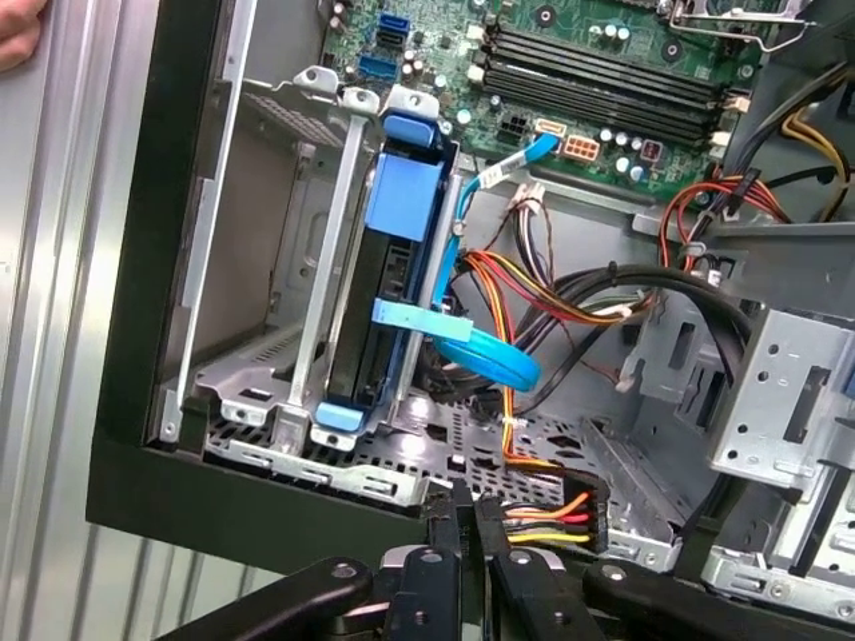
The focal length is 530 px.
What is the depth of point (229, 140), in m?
0.176
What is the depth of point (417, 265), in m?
0.195
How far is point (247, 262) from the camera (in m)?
0.287
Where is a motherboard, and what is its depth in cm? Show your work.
Position in the image: (643, 99)
Edge pixels: (330, 22), (738, 117)
Apparent size = sqrt((738 - 330)^2 + (117 - 22)^2) = 419 px
Real size: about 24.0 cm
Distance = focal length * real size / apparent size = 530 * 24.0 / 419 = 30.4 cm
